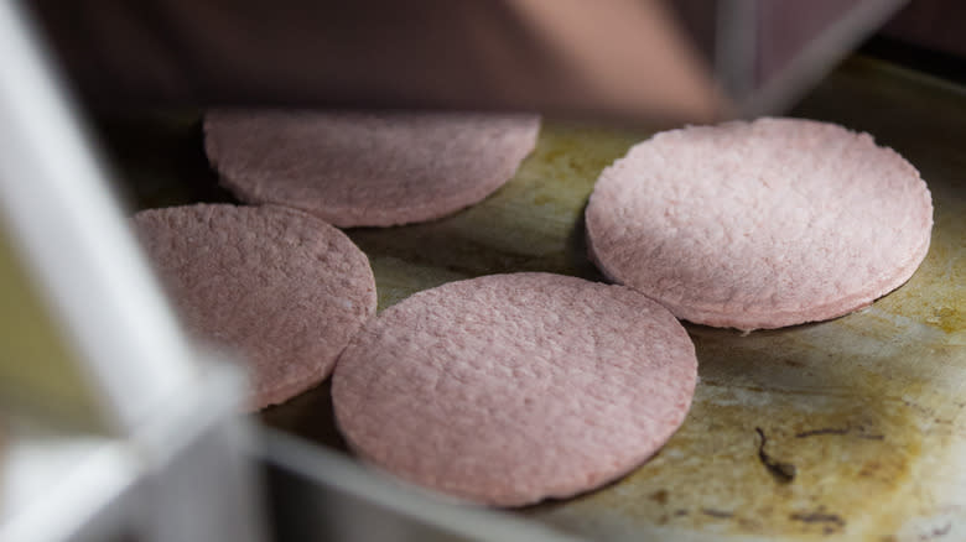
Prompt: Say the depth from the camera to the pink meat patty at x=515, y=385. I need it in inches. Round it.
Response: Approx. 18 in

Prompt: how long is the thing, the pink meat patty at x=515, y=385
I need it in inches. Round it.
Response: Approx. 4 in

